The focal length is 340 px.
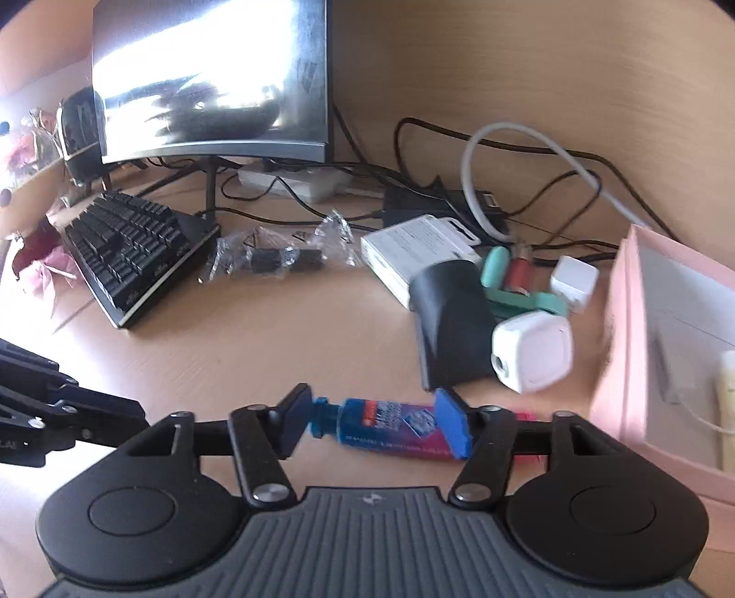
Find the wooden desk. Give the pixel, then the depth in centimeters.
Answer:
(285,341), 23.1 centimeters

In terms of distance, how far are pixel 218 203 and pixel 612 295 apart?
47.9 centimetres

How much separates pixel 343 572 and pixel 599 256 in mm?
325

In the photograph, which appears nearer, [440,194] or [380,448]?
[380,448]

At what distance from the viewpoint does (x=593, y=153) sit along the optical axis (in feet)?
0.778

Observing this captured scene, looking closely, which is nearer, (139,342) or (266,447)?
(266,447)

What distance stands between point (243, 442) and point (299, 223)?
1.025 feet

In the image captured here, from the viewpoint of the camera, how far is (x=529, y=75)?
0.757 feet

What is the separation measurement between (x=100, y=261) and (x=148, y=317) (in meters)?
0.128

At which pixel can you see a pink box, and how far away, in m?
(618,350), 0.157 m

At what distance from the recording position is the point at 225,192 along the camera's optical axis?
1.517ft

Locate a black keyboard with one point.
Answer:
(133, 250)

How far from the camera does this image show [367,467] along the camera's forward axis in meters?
0.162

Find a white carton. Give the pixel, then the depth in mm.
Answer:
(414,250), 253 mm

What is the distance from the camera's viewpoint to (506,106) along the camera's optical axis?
10.41 inches

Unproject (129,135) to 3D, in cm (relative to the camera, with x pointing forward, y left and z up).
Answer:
(46.5, 45.3, 34.1)

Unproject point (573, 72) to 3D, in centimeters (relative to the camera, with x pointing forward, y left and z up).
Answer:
(20.4, -17.9, 21.3)

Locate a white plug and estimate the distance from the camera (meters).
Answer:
(535,352), 0.166 meters

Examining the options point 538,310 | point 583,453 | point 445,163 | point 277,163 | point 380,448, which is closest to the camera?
point 583,453

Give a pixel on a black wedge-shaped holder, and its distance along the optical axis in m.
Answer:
(448, 331), 0.191 m

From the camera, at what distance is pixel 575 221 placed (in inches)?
11.16

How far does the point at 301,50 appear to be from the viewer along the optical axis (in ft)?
0.670

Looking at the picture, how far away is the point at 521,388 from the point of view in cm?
17.0
